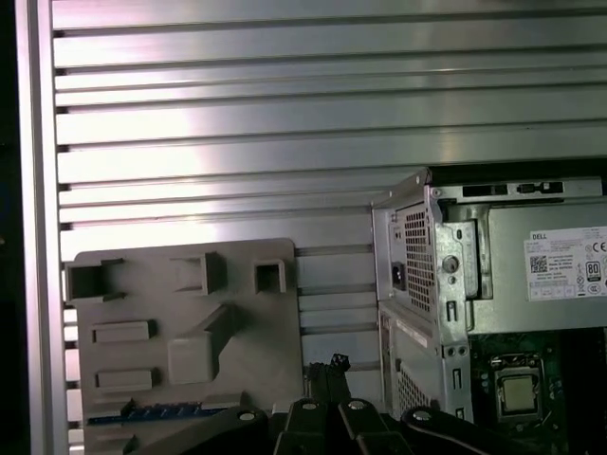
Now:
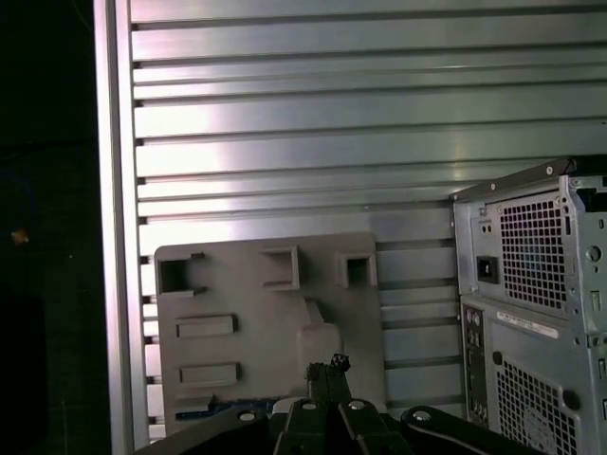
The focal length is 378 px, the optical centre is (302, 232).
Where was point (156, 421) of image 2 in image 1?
[77, 426]
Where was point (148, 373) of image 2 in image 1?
[68, 377]
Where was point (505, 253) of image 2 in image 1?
[408, 260]
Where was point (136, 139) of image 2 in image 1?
[58, 146]
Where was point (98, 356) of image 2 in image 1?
hidden
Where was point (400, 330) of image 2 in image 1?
[319, 336]
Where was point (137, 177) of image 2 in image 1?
[58, 184]
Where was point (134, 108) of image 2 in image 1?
[56, 115]
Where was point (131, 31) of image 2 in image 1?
[53, 38]
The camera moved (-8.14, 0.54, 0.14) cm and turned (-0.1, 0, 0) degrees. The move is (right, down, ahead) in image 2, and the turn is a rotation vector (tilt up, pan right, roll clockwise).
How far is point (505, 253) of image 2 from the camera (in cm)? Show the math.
Match in image 1: (408, 260)
Lens distortion: small
Corrected for the turn = (408, 260) rotated by (0.1, 0, 0) degrees = (408, 259)
Parallax in x = 408 - 505 = -97 px
Pixels from centre = 408 - 302 = 106 px
Depth = (focal length × move right - pixels from centre × move ahead) / parallax = (378 × (-8.14) - 106 × 0.14) / (-97) = (-3076.92 - 14.84) / (-97) = -3091.76 / (-97) = 31.9 cm
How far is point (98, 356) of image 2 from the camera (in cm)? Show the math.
Match in image 1: hidden, so can't triangulate
Depth ≈ 117.9 cm
